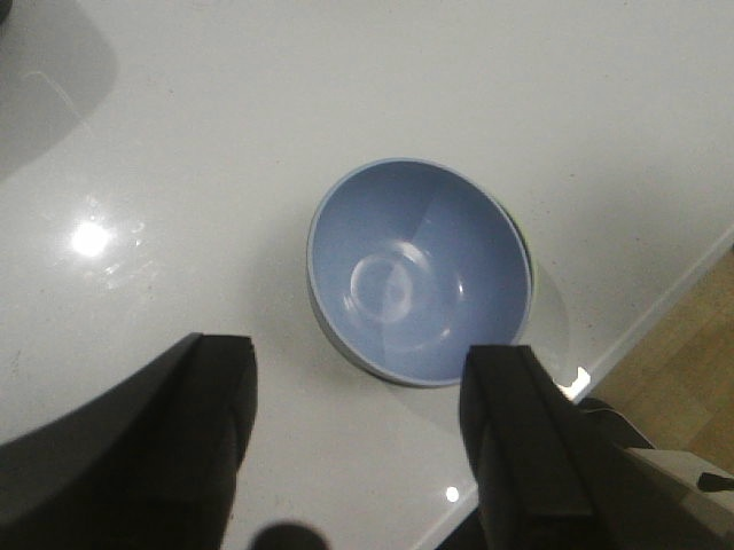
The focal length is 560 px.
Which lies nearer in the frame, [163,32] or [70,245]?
[70,245]

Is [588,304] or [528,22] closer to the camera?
[588,304]

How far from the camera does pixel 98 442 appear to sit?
7.6cm

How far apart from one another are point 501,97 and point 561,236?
11.5 centimetres

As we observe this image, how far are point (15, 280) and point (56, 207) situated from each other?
5.5 centimetres

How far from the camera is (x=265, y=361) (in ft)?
1.199

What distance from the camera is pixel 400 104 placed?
0.423m

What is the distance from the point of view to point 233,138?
411 millimetres

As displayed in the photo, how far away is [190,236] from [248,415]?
0.299m

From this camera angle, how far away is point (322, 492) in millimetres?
345

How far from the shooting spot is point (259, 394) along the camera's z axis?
360 millimetres

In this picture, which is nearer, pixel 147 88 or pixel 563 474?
pixel 563 474

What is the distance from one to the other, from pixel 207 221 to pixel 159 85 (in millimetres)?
115

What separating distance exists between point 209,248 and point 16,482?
12.88 inches

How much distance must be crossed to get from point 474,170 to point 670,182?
5.61 inches

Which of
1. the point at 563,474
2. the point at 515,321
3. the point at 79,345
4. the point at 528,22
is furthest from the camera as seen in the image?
the point at 528,22

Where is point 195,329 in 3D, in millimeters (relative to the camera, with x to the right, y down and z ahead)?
(-113, 53, 370)

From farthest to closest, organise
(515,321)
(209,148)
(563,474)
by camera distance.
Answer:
(209,148)
(515,321)
(563,474)

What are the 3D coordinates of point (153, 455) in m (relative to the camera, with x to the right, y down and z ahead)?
(-0.032, 0.030, 0.084)

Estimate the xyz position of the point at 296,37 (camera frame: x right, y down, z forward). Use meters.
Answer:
(-0.055, -0.164, 0.436)

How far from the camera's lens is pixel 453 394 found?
0.365 meters

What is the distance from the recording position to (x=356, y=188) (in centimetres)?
32.7

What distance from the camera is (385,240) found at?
1.195 feet
